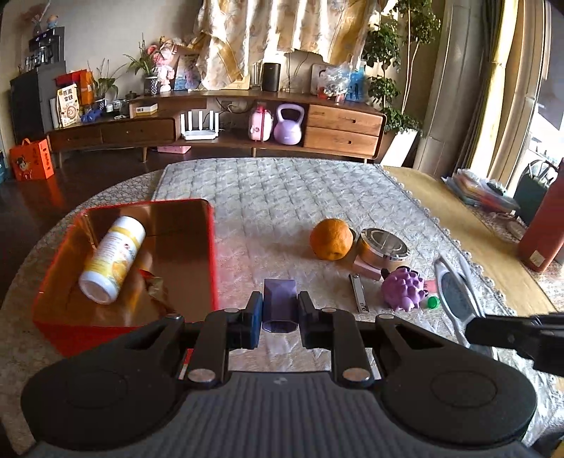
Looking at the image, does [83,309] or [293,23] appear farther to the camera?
[293,23]

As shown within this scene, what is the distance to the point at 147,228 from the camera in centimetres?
32.8

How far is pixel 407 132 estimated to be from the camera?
1.61 metres

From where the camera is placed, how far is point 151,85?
4.689ft

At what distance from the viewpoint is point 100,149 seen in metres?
1.82

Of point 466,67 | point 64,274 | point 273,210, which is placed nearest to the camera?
point 64,274

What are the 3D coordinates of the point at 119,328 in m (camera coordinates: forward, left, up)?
(0.168, 0.123, -0.072)

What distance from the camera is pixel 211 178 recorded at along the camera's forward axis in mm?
486

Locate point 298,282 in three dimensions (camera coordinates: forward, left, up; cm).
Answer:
(31.3, -2.3, -5.6)

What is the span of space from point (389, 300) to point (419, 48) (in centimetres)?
197.3

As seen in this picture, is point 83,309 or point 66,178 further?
point 66,178

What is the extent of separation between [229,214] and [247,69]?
1.56m

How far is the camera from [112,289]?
0.23 meters

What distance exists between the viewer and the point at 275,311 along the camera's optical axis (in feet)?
0.45

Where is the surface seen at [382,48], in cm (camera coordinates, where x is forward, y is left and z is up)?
(131.4, -67.4, 121.9)

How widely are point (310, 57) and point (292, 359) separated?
195.5 centimetres

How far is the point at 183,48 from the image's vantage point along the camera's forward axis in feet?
4.65

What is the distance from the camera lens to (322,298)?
29.6 centimetres

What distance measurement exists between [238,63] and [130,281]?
1700 mm

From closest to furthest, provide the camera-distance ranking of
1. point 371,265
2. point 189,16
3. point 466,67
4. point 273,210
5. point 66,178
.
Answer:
1. point 371,265
2. point 273,210
3. point 466,67
4. point 189,16
5. point 66,178

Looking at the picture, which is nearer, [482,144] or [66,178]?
[482,144]

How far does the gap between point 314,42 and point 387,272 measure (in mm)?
1681

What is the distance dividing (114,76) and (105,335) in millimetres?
2225
